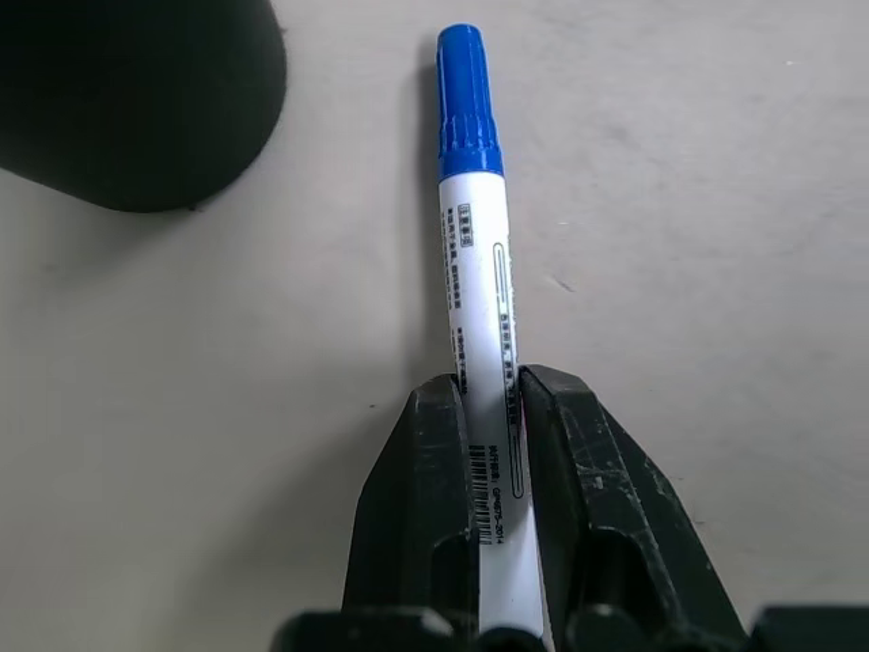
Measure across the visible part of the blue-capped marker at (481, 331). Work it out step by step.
Real span ~ 1.1 cm
Edges: (452, 334), (513, 328)
Span in the image = sqrt((513 - 452)**2 + (334 - 328)**2) = 61 px
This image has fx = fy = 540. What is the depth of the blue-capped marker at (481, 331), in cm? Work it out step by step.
Depth = focal length * real span / span in the image = 540 * 1.1 / 61 = 9.7 cm
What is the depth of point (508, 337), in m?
0.101
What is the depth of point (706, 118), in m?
0.109
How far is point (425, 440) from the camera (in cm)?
7.3
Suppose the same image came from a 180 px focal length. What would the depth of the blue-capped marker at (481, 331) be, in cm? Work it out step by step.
Depth = focal length * real span / span in the image = 180 * 1.1 / 61 = 3.2 cm
